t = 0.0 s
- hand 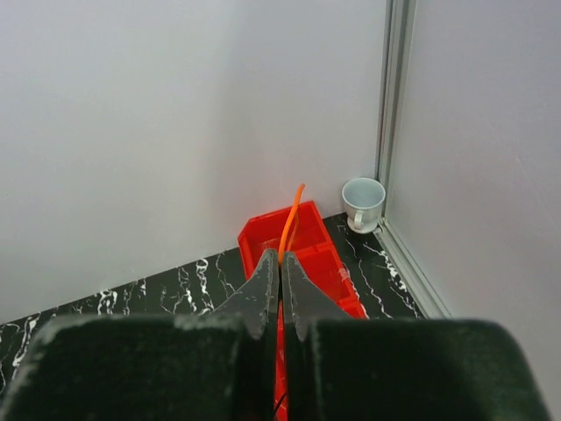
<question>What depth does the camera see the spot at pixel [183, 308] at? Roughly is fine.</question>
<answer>Approximately 70 centimeters.</answer>
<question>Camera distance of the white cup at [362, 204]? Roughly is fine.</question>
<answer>I'd estimate 72 centimeters.</answer>
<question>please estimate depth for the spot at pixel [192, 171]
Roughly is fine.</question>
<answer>I'd estimate 59 centimeters.</answer>
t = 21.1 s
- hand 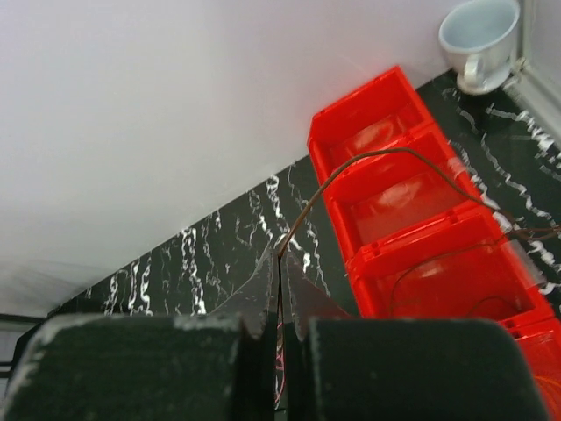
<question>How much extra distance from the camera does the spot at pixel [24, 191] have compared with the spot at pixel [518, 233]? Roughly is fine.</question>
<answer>About 13 centimeters.</answer>
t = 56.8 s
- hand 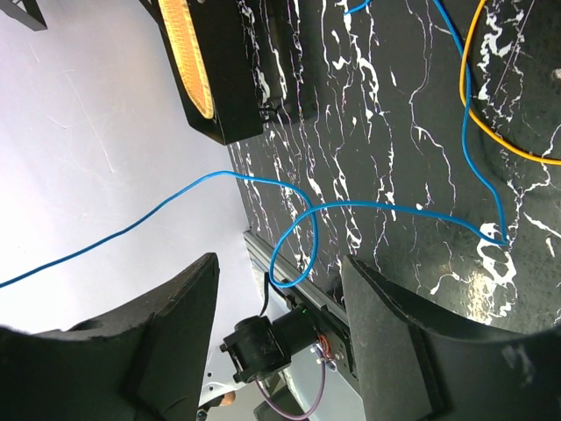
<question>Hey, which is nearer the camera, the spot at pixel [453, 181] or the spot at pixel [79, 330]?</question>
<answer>The spot at pixel [79, 330] is closer.</answer>
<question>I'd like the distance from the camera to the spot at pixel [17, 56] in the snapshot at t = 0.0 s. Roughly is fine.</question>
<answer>40 centimeters, roughly.</answer>
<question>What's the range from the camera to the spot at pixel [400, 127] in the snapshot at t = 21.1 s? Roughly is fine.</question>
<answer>Depth: 52 centimeters.</answer>
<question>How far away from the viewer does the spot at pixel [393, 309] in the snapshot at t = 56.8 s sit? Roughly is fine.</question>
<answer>8 centimeters.</answer>
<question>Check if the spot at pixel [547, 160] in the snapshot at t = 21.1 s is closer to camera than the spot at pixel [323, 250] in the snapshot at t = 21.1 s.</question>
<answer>Yes.</answer>
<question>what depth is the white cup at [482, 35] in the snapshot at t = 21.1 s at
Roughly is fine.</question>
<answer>Maybe 43 centimeters.</answer>
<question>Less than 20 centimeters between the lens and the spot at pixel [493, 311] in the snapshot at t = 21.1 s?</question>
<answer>No.</answer>
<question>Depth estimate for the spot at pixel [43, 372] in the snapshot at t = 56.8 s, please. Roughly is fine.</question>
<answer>Depth: 5 centimeters.</answer>
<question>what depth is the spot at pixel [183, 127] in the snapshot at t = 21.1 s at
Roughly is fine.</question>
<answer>50 centimeters, roughly.</answer>
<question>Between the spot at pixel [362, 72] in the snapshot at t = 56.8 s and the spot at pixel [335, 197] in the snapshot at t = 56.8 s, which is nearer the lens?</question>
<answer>Should be the spot at pixel [362, 72] in the snapshot at t = 56.8 s.</answer>
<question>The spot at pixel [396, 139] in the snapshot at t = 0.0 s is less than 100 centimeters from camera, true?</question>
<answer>Yes.</answer>
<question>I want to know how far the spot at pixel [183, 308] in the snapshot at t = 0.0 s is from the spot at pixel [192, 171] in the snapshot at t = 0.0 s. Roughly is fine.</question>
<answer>Looks like 29 centimeters.</answer>
